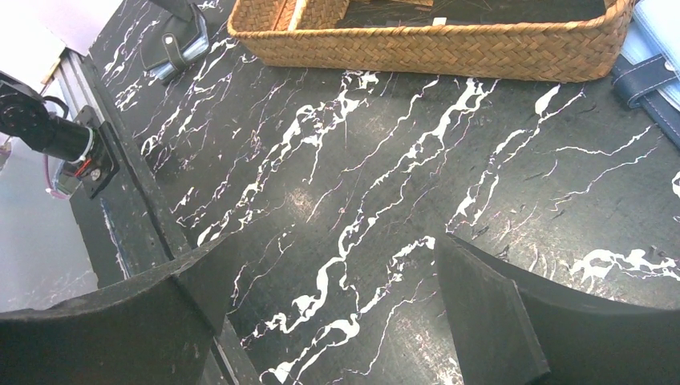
[request] Quick one: depth of pixel (248, 354)?
[a] 0.180 m [b] 0.330 m [c] 0.098 m
[reply] b
[request] Of the two, pixel (305, 84) and pixel (300, 285), which one is farther back?
[a] pixel (300, 285) [b] pixel (305, 84)
[reply] b
[request] Determine the distance from pixel (245, 134) to pixel (198, 354).
[a] 0.333 m [b] 0.124 m [c] 0.203 m [d] 0.547 m
[reply] a
[request] Find the depth of pixel (245, 134).
[a] 0.134 m [b] 0.411 m [c] 0.234 m
[reply] b
[request] Less than 0.04 m from the camera: is that where pixel (198, 354) is?
[a] Yes [b] No
[reply] b
